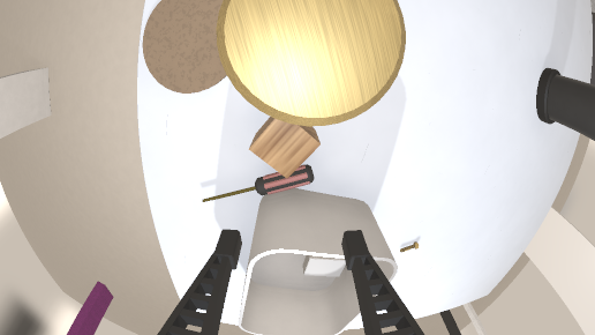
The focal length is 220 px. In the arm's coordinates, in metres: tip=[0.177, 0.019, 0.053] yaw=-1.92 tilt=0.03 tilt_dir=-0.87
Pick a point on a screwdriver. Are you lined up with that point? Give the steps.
Screwdriver: pixel (276, 183)
Where the gripper would land: (290, 172)
Offset right in the picture ~ -0.013 m
Offset up in the picture ~ -0.021 m
Picture right, in the arm's axes = (cos(yaw), sin(yaw)) = (cos(-1.92), sin(-1.92)) = (-0.342, -0.940)
Picture up, in the arm's axes = (-sin(yaw), cos(yaw)) = (0.940, -0.342)
Move = offset right * picture right + offset up * picture up = -0.013 * (-0.342, -0.940) + (-0.021) * (0.940, -0.342) = (-0.015, 0.019) m
Goal = tip + move = (0.177, 0.019) + (-0.015, 0.019) = (0.162, 0.038) m
Distance to move = sqrt((-0.015)**2 + 0.019**2) = 0.024 m
Lined up (within 0.02 m)? 0.024 >= 0.02, so no
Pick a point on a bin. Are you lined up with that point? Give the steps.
Bin: pixel (281, 276)
Where the gripper would land: (290, 172)
Offset right in the picture ~ -0.012 m
Offset up in the picture ~ -0.185 m
Picture right, in the arm's axes = (cos(yaw), sin(yaw)) = (cos(-1.92), sin(-1.92)) = (-0.342, -0.940)
Picture up, in the arm's axes = (-sin(yaw), cos(yaw)) = (0.940, -0.342)
Move = offset right * picture right + offset up * picture up = -0.012 * (-0.342, -0.940) + (-0.185) * (0.940, -0.342) = (-0.170, 0.075) m
Goal = tip + move = (0.177, 0.019) + (-0.170, 0.075) = (0.007, 0.094) m
Distance to move = sqrt((-0.170)**2 + 0.075**2) = 0.186 m
Lined up (within 0.02 m)? 0.186 >= 0.02, so no
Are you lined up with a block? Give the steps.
Block: pixel (323, 266)
Where the gripper would land: (290, 172)
Offset right in the picture ~ 0.040 m
Offset up in the picture ~ -0.139 m
Picture right, in the arm's axes = (cos(yaw), sin(yaw)) = (cos(-1.92), sin(-1.92)) = (-0.342, -0.940)
Picture up, in the arm's axes = (-sin(yaw), cos(yaw)) = (0.940, -0.342)
Move = offset right * picture right + offset up * picture up = 0.040 * (-0.342, -0.940) + (-0.139) * (0.940, -0.342) = (-0.144, 0.010) m
Goal = tip + move = (0.177, 0.019) + (-0.144, 0.010) = (0.033, 0.029) m
Distance to move = sqrt((-0.144)**2 + 0.010**2) = 0.144 m
Lined up (within 0.02 m)? 0.144 >= 0.02, so no
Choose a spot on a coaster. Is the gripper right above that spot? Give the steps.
Coaster: pixel (185, 39)
Where the gripper would land: (290, 172)
Offset right in the picture ~ -0.093 m
Offset up in the picture ~ 0.110 m
Picture right, in the arm's axes = (cos(yaw), sin(yaw)) = (cos(-1.92), sin(-1.92)) = (-0.342, -0.940)
Picture up, in the arm's axes = (-sin(yaw), cos(yaw)) = (0.940, -0.342)
Move = offset right * picture right + offset up * picture up = -0.093 * (-0.342, -0.940) + 0.110 * (0.940, -0.342) = (0.135, 0.050) m
Goal = tip + move = (0.177, 0.019) + (0.135, 0.050) = (0.312, 0.069) m
Distance to move = sqrt(0.135**2 + 0.050**2) = 0.144 m
Lined up (within 0.02 m)? 0.144 >= 0.02, so no
